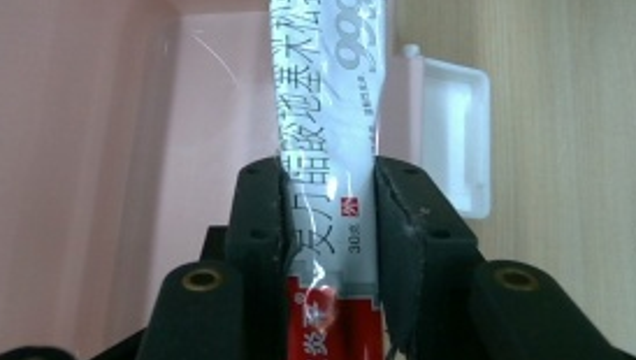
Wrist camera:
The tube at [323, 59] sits 9.3cm from the camera.
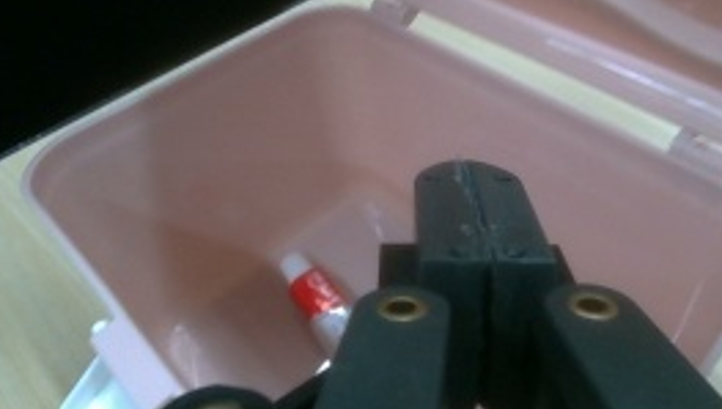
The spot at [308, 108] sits 30.0cm from the camera.
